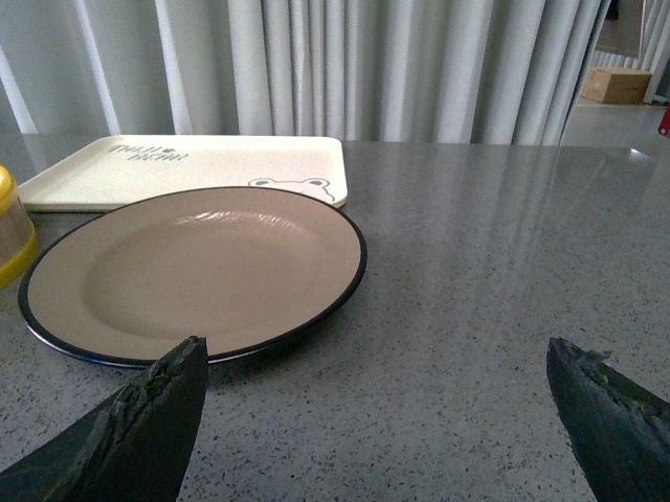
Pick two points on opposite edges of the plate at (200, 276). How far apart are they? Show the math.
Real span ≈ 21.2 cm
Opposite edges: (21, 288), (366, 264)
Span in pixels = √((366 − 21)² + (288 − 264)²) = 346 px
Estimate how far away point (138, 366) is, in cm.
19.7
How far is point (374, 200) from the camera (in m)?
0.498
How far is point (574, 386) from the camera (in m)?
0.089
